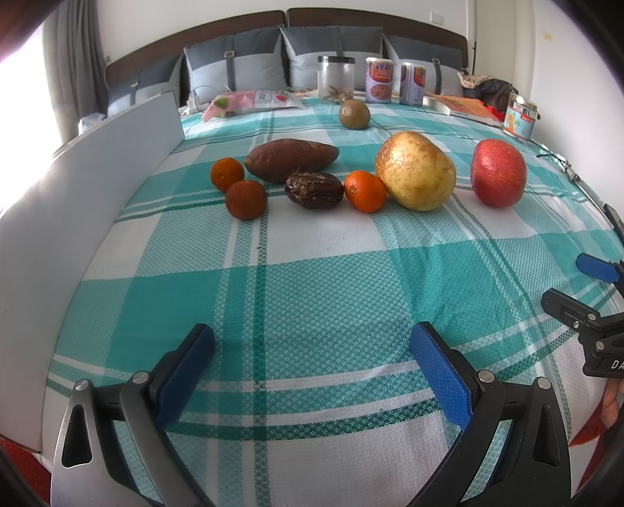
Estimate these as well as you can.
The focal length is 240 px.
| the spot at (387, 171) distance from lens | 6.3 in |
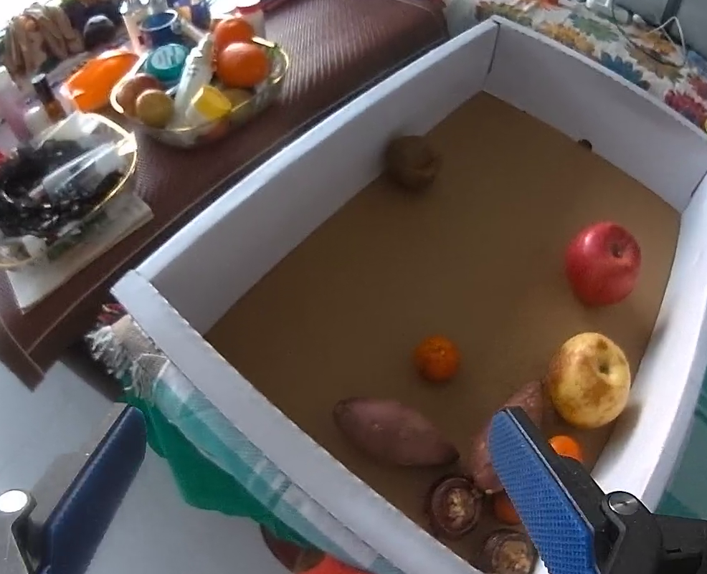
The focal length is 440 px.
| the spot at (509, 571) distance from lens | 8.7 in |
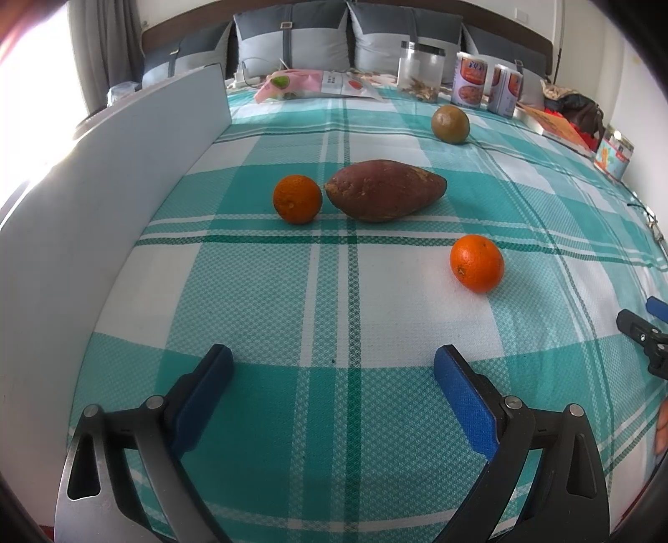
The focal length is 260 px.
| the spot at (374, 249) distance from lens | 6.1 in |
